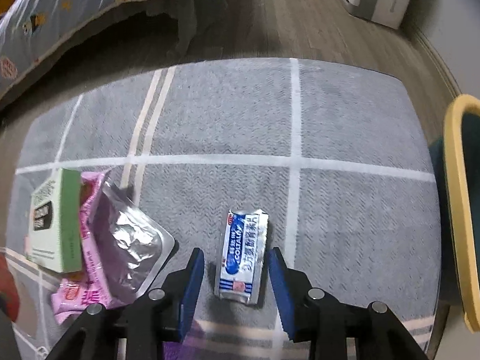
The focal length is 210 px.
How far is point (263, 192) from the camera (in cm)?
13.9
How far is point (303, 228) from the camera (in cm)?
13.1
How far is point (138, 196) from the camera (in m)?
0.151
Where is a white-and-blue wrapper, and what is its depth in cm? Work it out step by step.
Location: (238, 282)
Opposite edges: (222, 251), (263, 258)
Size in pixels = sqrt((263 - 222)^2 + (258 - 251)^2) = 42 px
Real size: about 2.6 cm
Depth = focal length * real size / size in pixels = 210 * 2.6 / 42 = 13.0 cm
